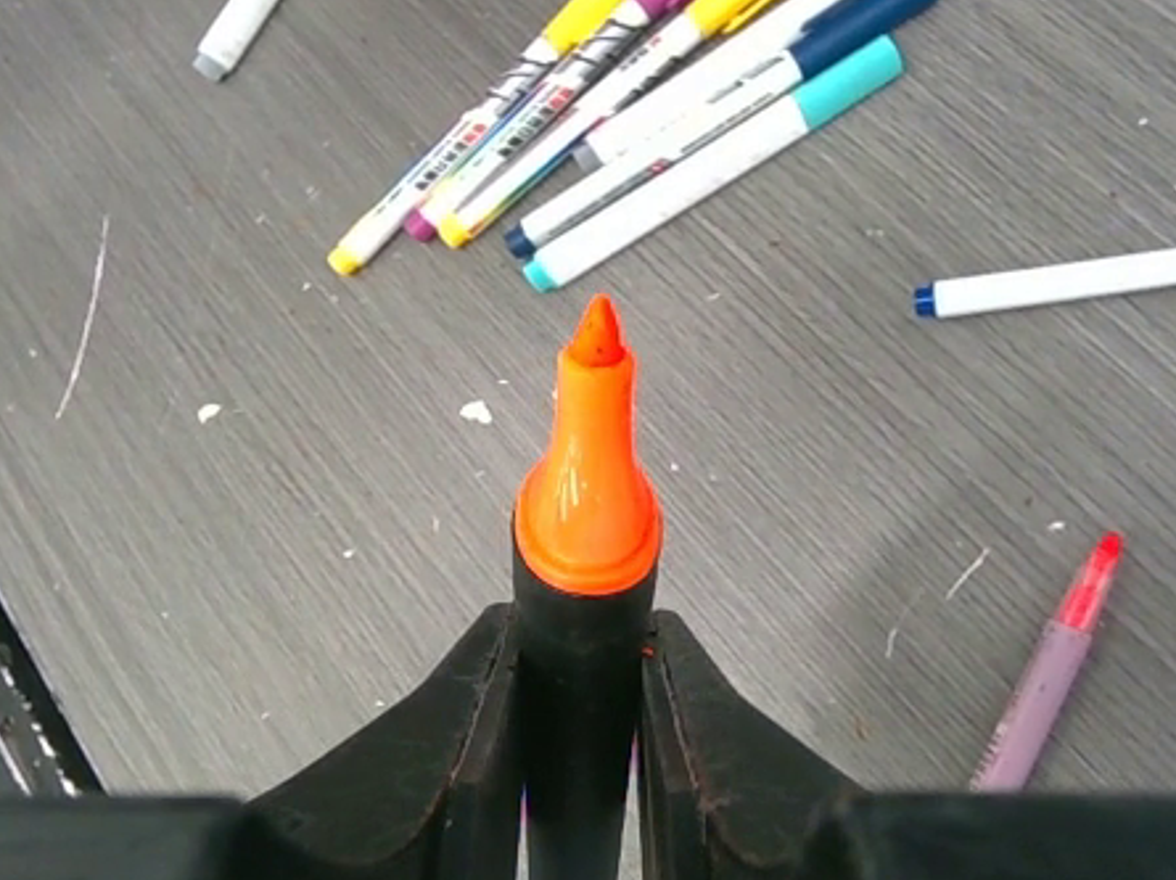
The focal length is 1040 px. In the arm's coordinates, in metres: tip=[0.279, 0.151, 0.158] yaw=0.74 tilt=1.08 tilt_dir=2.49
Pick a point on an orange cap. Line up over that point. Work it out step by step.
Orange cap: at (590, 519)
Spot straight below the gripper: (760, 657)
Error right in the image ≈ 0.014 m (measured parallel to the ground, though from here the point appears left of the landing spot)
Error up in the image ≈ 0.010 m
Image right, in the arm's axes = (cos(yaw), sin(yaw)) = (cos(0.74), sin(0.74)) = (0.738, 0.674)
Image up, in the arm's axes = (-sin(yaw), cos(yaw)) = (-0.674, 0.738)
Move = error right × image right + error up × image up = 0.014 × (0.738, 0.674) + 0.010 × (-0.674, 0.738) = (0.004, 0.017) m
Target = tip + move = (0.279, 0.151) + (0.004, 0.017) = (0.283, 0.168) m
Length of the move = √(0.004² + 0.017²) = 0.017 m
Already lined up (within 0.02 m)? 0.017 < 0.02, so yes
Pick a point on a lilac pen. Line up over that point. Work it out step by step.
Lilac pen: at (1037, 704)
Spot straight below the gripper: (760, 657)
Error right in the image ≈ 0.069 m
Error up in the image ≈ -0.012 m
Image right, in the arm's axes = (cos(yaw), sin(yaw)) = (cos(0.74), sin(0.74)) = (0.738, 0.674)
Image up, in the arm's axes = (-sin(yaw), cos(yaw)) = (-0.674, 0.738)
Move = error right × image right + error up × image up = 0.069 × (0.738, 0.674) + (-0.012) × (-0.674, 0.738) = (0.059, 0.038) m
Target = tip + move = (0.279, 0.151) + (0.059, 0.038) = (0.338, 0.189) m
Length of the move = √(0.059² + 0.038²) = 0.070 m
Already lined up (within 0.02 m)? 0.070 ≥ 0.02, so no
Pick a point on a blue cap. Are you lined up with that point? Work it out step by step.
Blue cap: at (870, 11)
Spot straight below the gripper: (760, 657)
Error right in the image ≈ 0.039 m
Error up in the image ≈ 0.176 m
Image right, in the arm's axes = (cos(yaw), sin(yaw)) = (cos(0.74), sin(0.74)) = (0.738, 0.674)
Image up, in the arm's axes = (-sin(yaw), cos(yaw)) = (-0.674, 0.738)
Move = error right × image right + error up × image up = 0.039 × (0.738, 0.674) + 0.176 × (-0.674, 0.738) = (-0.090, 0.156) m
Target = tip + move = (0.279, 0.151) + (-0.090, 0.156) = (0.189, 0.307) m
Length of the move = √((-0.090)² + 0.156²) = 0.180 m
Lined up (within 0.02 m)? 0.180 ≥ 0.02, so no
